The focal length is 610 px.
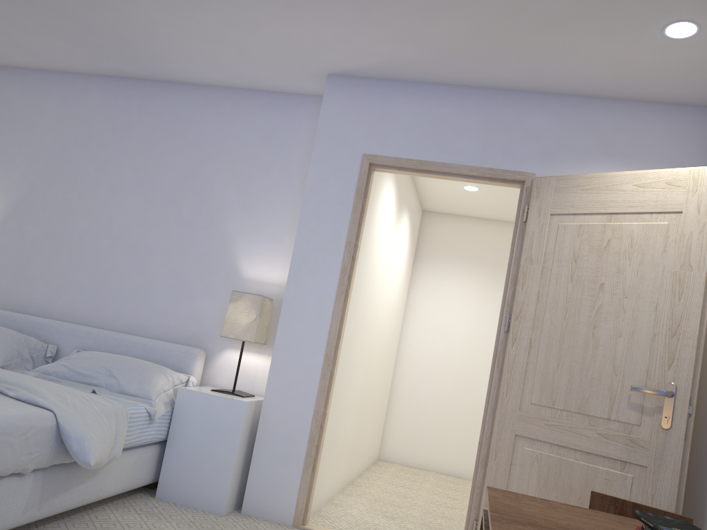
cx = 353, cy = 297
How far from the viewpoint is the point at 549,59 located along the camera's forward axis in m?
2.92

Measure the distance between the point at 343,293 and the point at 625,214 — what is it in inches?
57.2

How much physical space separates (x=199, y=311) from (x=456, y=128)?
6.20 feet

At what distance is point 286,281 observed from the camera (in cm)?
372

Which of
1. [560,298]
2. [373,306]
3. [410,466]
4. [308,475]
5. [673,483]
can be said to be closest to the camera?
[673,483]

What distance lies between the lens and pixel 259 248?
12.4 ft

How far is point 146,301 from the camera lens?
12.8ft

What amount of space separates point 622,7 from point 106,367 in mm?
3000

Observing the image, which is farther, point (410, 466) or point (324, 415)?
point (410, 466)

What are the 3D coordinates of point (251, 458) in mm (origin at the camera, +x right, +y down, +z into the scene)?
(-577, 911, 3463)

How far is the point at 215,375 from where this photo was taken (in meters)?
3.73

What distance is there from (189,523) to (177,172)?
2.18 metres

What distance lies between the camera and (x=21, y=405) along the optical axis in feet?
7.87

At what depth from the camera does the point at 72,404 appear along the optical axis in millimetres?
2577

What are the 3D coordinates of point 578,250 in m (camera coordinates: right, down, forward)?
(1.08, -0.23, 2.93)

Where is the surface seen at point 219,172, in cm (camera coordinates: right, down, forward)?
(-85, -80, 390)

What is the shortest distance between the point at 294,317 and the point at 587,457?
163 centimetres

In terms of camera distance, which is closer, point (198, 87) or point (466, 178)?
point (466, 178)

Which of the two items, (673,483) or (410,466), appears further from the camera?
(410,466)

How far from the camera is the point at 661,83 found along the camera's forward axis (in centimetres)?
295

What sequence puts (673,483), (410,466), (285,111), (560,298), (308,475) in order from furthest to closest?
(410,466) → (285,111) → (308,475) → (560,298) → (673,483)

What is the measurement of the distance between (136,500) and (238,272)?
142 cm

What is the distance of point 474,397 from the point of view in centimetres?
583
